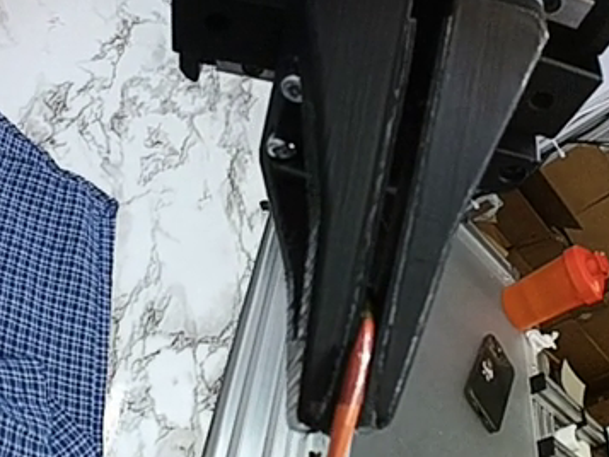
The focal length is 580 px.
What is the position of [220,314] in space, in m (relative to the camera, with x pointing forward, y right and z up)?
(0.429, -0.063, -0.065)

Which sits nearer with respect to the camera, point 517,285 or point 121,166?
point 121,166

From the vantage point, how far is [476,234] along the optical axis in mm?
916

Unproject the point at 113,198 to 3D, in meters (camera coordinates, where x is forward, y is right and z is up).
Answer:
(0.397, -0.137, 0.020)

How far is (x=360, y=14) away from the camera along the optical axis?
89 millimetres

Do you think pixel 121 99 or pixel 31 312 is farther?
pixel 121 99

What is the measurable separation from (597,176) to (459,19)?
2.343 metres

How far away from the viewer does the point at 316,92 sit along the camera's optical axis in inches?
3.46

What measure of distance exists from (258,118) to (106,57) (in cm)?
18.5

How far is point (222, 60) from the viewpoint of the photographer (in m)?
0.132

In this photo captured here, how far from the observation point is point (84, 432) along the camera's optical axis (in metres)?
0.297

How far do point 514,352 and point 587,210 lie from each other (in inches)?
66.55

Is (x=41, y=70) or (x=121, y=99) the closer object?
(x=41, y=70)

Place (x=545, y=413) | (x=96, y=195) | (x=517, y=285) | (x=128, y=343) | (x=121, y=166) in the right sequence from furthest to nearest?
(x=517, y=285) > (x=545, y=413) > (x=121, y=166) > (x=96, y=195) > (x=128, y=343)

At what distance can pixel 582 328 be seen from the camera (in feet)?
8.733

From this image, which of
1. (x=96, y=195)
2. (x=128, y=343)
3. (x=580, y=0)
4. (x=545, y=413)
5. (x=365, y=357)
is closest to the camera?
(x=365, y=357)

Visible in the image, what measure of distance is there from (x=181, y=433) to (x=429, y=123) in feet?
1.035

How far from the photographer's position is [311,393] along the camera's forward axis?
84mm

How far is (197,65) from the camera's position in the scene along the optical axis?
14.1 cm

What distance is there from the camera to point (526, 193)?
219.6 cm

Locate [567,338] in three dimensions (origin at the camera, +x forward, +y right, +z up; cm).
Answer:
(271.8, 134.2, -58.1)

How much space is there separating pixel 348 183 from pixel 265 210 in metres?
0.447

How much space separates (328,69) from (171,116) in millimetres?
431
